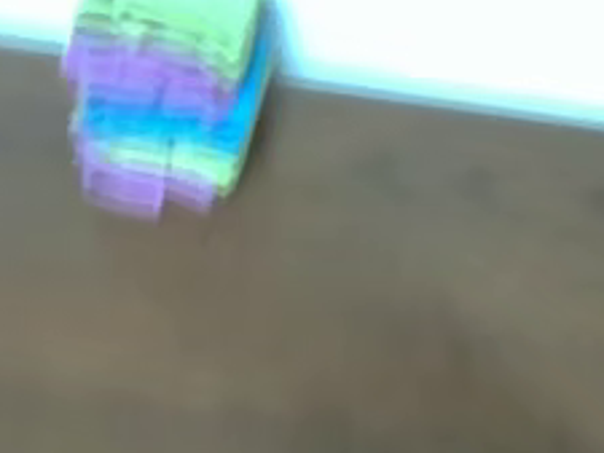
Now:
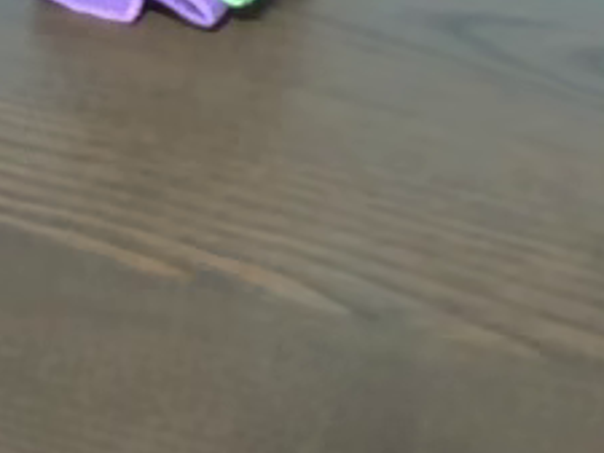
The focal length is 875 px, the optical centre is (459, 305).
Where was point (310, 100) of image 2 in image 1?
[279, 255]
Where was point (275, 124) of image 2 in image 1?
[259, 280]
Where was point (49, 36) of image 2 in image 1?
[107, 229]
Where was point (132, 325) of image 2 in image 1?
[198, 440]
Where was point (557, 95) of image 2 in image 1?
[442, 220]
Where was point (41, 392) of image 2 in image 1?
out of view
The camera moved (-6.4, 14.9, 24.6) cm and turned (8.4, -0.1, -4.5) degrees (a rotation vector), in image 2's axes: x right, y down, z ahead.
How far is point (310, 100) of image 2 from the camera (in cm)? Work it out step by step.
Same point in image 1: (279, 255)
Lens distortion: small
Without the rotation = (279, 255) rotated by (-8.4, 0.1, 4.5) degrees = (280, 369)
Disparity in y = 369 − 100 = 269 px
Pixels from centre = 369 − 305 = 64 px
Depth = (focal length × move down − pixels from centre × move ahead) ÷ disparity = (875 × 14.9 − 64 × 24.6) ÷ 269 = (13037.5 − 1574.4) ÷ 269 = 11463.1 ÷ 269 = 42.6 cm
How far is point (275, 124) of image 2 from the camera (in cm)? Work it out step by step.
Same point in image 1: (259, 280)
Lens distortion: small
Without the rotation = (259, 280) rotated by (-8.4, 0.1, 4.5) degrees = (257, 393)
Disparity in y = 393 − 124 = 269 px
Pixels from centre = 393 − 305 = 88 px
Depth = (focal length × move down − pixels from centre × move ahead) ÷ disparity = (875 × 14.9 − 88 × 24.6) ÷ 269 = (13037.5 − 2164.8) ÷ 269 = 10872.7 ÷ 269 = 40.4 cm
